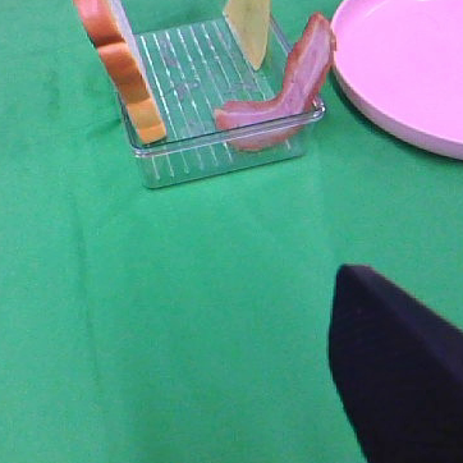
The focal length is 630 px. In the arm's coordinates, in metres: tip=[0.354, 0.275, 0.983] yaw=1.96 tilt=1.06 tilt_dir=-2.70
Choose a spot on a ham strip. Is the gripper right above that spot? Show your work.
Ham strip: at (290, 86)
Where the gripper would land: below the picture
Offset right in the picture ≈ 0.089 m
Offset up in the picture ≈ 0.267 m
Picture right, in the arm's axes = (cos(yaw), sin(yaw)) = (cos(1.96), sin(1.96)) = (-0.379, 0.925)
Picture up, in the arm's axes = (-sin(yaw), cos(yaw)) = (-0.925, -0.379)
Move = offset right × picture right + offset up × picture up = 0.089 × (-0.379, 0.925) + 0.267 × (-0.925, -0.379) = (-0.281, -0.019) m
Target = tip + move = (0.354, 0.275) + (-0.281, -0.019) = (0.073, 0.256) m
Distance to move = √((-0.281)² + (-0.019)²) = 0.282 m
Lined up (within 0.02 m)? 0.282 ≥ 0.02, so no
